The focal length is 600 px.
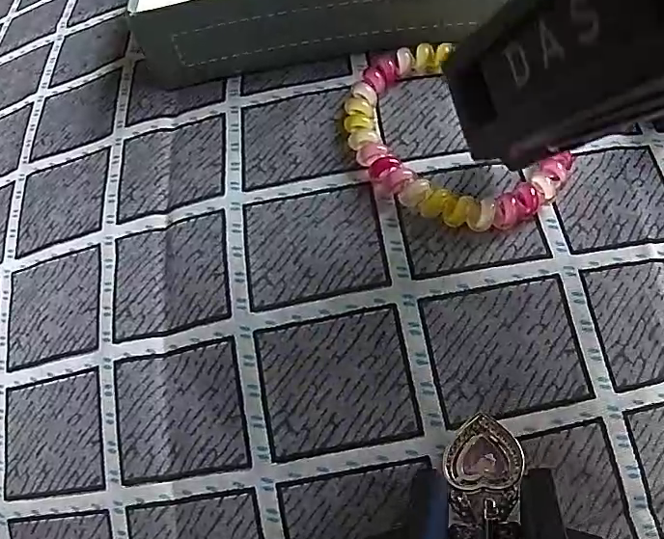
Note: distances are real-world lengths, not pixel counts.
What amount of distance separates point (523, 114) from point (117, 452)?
0.129 meters

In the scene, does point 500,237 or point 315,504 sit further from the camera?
point 500,237

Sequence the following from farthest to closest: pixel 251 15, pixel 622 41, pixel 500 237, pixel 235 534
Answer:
pixel 251 15
pixel 500 237
pixel 235 534
pixel 622 41

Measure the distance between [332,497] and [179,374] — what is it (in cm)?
5.3

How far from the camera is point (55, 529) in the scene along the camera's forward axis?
14.0cm

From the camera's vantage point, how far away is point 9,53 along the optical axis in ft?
0.793

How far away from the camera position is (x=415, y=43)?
19.1 cm

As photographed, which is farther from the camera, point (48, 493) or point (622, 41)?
point (48, 493)

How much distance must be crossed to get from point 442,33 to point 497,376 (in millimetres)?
116

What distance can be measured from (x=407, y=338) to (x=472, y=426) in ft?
0.097

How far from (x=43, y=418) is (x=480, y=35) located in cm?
15.1

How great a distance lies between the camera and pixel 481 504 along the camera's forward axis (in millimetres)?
115

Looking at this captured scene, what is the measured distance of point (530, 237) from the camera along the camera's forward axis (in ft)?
0.505

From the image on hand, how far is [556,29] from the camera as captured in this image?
0.205 ft

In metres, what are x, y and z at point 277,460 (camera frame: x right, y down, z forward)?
(-0.015, 0.045, 0.140)

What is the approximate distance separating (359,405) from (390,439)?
12 millimetres

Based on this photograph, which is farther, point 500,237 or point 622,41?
point 500,237

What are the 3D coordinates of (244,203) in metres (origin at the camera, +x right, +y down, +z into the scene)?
(-0.026, -0.019, 0.173)

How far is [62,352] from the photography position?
0.164 m

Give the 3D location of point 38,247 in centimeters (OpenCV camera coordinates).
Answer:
(-10.0, -1.0, 18.3)

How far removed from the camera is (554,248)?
0.497ft

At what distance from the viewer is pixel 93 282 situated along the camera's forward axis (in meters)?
0.173

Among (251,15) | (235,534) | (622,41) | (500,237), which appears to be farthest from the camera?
(251,15)
